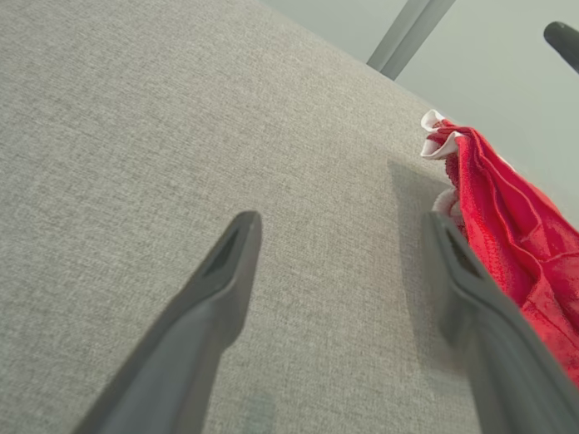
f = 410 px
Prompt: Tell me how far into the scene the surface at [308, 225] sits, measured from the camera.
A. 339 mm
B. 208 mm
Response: B. 208 mm

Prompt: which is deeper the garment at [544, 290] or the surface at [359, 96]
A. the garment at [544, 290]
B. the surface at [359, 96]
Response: B. the surface at [359, 96]

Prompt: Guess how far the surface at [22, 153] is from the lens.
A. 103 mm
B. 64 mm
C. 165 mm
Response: C. 165 mm

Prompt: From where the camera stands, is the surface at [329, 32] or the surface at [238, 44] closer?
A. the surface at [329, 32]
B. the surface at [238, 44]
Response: B. the surface at [238, 44]

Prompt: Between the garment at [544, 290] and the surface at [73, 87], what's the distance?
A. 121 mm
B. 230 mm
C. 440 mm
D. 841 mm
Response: B. 230 mm

